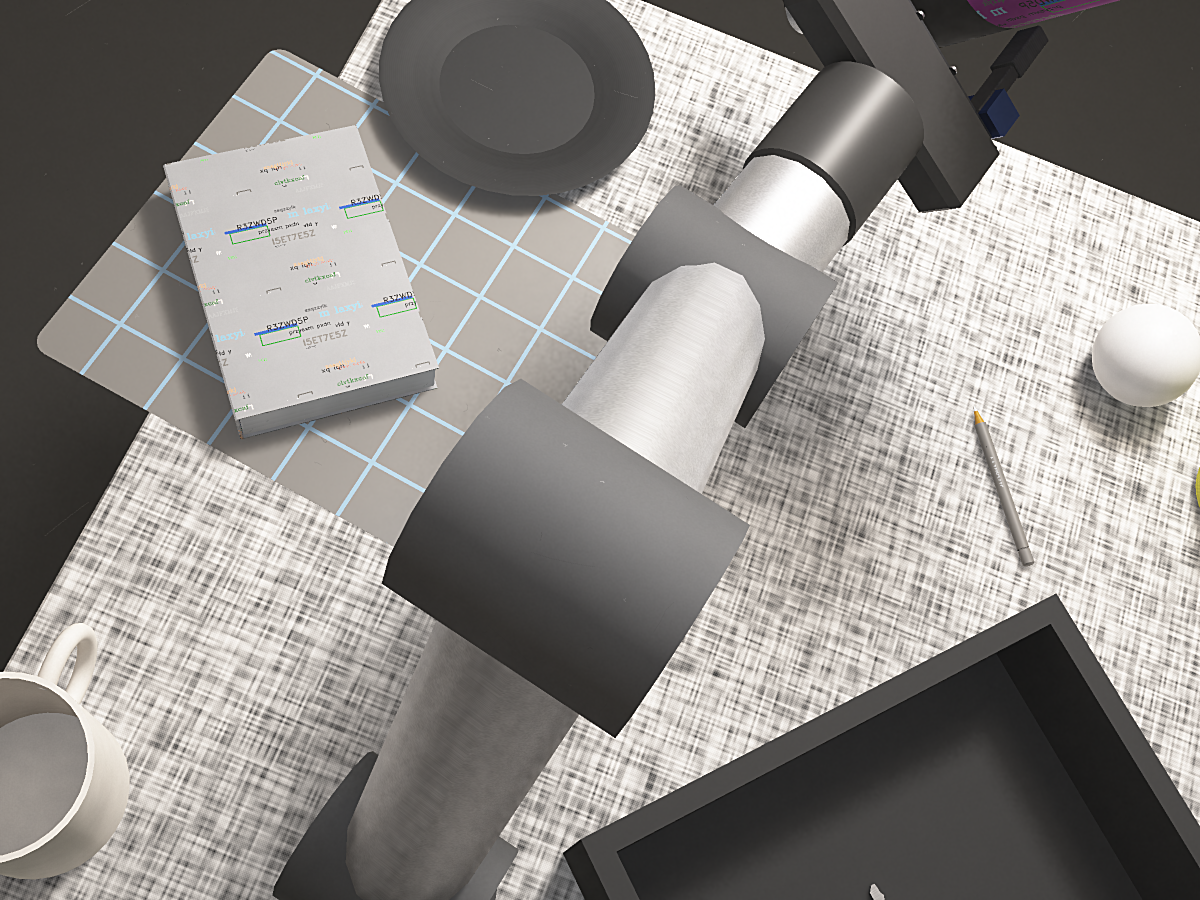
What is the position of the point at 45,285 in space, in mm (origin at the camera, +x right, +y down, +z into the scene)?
(-638, -189, 1532)

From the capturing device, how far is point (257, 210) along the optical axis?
810mm

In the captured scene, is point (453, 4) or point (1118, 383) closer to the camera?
point (1118, 383)

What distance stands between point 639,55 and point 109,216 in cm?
89.9

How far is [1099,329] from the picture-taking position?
90.4 centimetres

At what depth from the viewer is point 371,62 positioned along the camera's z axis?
2.947 ft

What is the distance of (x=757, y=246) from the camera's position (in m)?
0.585

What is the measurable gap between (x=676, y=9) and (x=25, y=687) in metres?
1.420

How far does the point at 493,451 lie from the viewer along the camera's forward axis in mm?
383

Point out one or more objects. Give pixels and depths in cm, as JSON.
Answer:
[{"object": "book", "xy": [300, 280], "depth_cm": 79.7}, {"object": "plate", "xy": [518, 90], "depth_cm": 90.2}]

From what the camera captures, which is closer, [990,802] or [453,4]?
[990,802]

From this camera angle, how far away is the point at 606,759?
74.8 cm

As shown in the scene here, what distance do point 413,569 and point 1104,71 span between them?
1.776m

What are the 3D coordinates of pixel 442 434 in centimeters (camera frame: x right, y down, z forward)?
(-9.5, -0.9, 80.6)

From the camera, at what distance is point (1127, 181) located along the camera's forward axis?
181.7cm

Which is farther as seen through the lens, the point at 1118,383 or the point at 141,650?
the point at 1118,383

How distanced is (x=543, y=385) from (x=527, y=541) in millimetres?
455

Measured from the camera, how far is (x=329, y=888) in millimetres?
588
